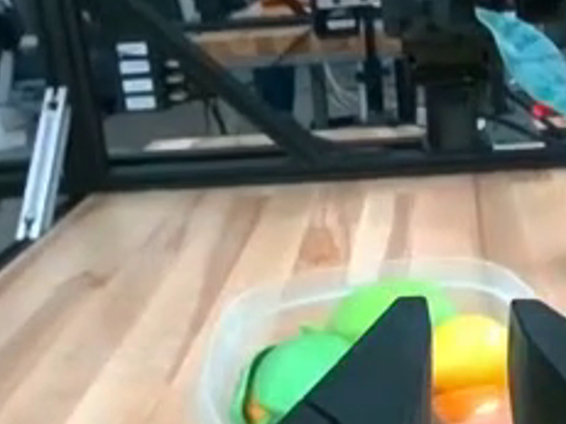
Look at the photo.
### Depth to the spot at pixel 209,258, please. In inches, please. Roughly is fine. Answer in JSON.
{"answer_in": 22}

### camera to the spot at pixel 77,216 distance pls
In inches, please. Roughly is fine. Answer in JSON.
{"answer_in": 26}

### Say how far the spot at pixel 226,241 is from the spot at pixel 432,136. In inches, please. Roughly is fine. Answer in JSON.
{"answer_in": 8}

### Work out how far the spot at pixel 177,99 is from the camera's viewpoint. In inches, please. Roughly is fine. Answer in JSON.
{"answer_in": 30}

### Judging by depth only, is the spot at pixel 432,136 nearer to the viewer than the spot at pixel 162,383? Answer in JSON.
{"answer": false}

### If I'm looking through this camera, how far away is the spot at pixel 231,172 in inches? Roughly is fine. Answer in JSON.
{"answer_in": 27}

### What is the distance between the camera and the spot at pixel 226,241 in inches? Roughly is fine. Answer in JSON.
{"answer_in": 23}

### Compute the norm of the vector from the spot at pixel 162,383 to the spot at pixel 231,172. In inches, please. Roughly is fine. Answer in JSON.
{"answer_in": 11}

